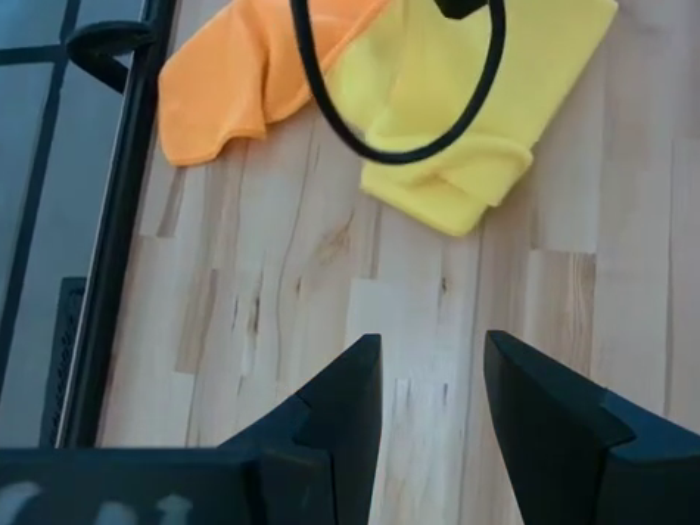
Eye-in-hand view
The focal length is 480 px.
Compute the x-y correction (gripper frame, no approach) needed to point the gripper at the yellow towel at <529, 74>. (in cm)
Move 8.8 centimetres to the right and 7.1 centimetres up.
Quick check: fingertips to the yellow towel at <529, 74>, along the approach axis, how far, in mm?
Approx. 258 millimetres.
